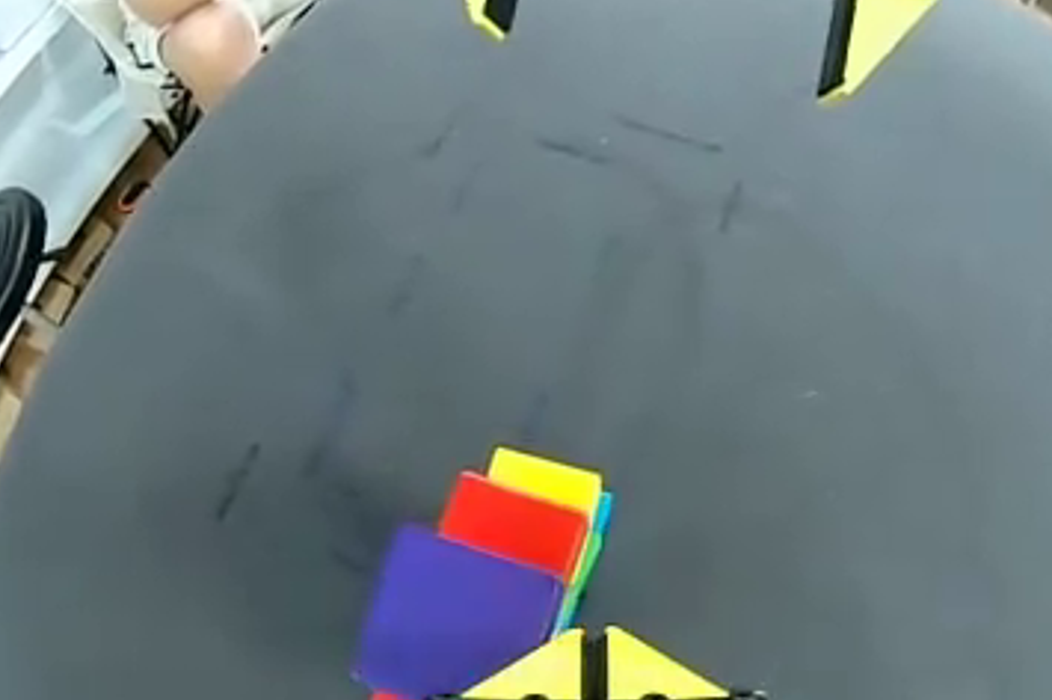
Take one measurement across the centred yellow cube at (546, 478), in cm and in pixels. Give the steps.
True size ≈ 3.2 cm
Opposite edges: (492, 458), (600, 498)
Size in the image = √((600 − 492)² + (498 − 458)²) = 115 px
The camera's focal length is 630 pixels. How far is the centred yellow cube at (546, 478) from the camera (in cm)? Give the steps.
Depth = focal length × true size / size in the image = 630 × 3.2 / 115 = 17.5 cm
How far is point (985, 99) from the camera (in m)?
0.348
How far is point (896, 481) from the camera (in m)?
0.260
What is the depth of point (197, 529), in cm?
24.8
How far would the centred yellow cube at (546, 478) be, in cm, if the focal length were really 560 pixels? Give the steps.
Depth = focal length × true size / size in the image = 560 × 3.2 / 115 = 15.6 cm
